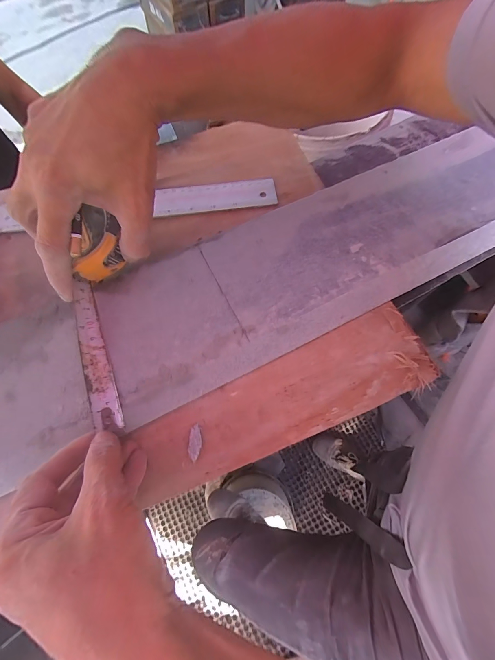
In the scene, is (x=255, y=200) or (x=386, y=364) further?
(x=255, y=200)

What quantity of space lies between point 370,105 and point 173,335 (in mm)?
279

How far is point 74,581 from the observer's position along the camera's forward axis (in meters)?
0.141

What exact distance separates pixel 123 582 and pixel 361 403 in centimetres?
21.0

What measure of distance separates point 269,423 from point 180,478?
0.086 m

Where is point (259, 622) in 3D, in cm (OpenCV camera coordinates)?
(1.6, 40.1, 40.5)

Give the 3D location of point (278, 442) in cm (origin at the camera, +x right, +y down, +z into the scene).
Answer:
(2.7, 9.6, 25.3)

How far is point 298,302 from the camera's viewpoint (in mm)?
276

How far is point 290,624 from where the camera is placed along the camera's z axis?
38.6 cm

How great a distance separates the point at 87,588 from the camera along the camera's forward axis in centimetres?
14.0

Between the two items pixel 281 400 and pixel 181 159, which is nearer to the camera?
pixel 281 400

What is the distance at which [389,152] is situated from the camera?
0.386 meters

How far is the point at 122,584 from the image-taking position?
0.143 m

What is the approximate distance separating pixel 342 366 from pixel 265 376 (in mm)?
73

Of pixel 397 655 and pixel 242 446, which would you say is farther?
pixel 397 655

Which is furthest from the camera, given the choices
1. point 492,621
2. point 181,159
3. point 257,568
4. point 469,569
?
point 257,568

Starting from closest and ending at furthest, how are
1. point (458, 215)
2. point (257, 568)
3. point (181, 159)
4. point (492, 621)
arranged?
point (492, 621) < point (458, 215) < point (181, 159) < point (257, 568)

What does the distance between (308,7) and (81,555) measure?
0.392 meters

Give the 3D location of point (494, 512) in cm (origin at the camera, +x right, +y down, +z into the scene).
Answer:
(16.4, 12.1, 19.6)

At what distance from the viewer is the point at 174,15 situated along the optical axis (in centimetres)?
172.8

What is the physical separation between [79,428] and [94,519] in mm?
97

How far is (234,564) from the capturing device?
0.445 m

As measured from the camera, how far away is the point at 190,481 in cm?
24.4
